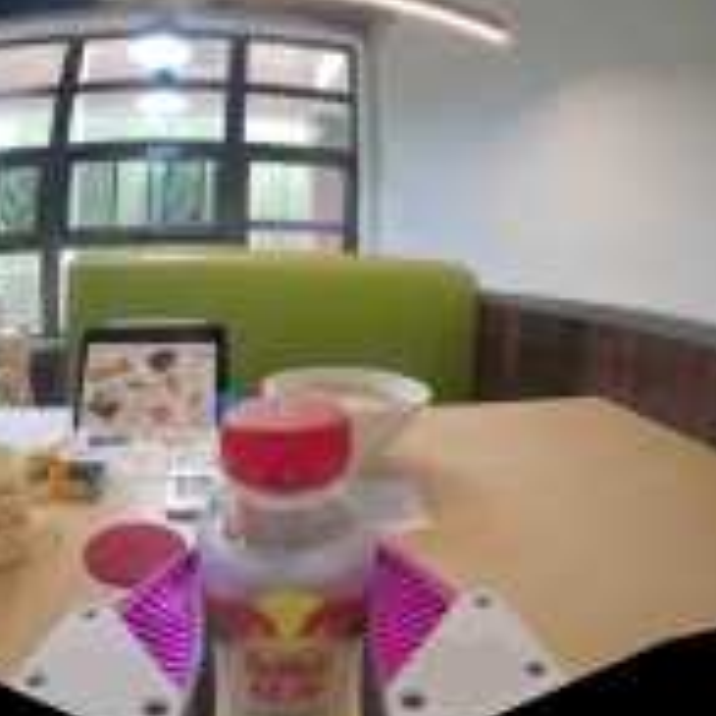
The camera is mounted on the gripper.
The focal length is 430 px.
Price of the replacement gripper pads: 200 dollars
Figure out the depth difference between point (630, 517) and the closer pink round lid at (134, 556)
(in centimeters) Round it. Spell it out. nine centimetres
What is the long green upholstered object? A bench seat backrest
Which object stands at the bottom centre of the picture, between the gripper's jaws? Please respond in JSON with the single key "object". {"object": "bottle"}
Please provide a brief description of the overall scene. The photo shows a light wooden table in front of a green upholstered bench, with a large paned window and a pale wall behind. A Red Bull bottle with a red cap stands between the purple and white jaws of a gripper. A white bowl, a sticker-covered laptop, a round red disc and several other small items are also on the table.
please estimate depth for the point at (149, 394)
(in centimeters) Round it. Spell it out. fifty-nine centimetres
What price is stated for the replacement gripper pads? The stated price of the replacement gripper pads is 200 dollars.
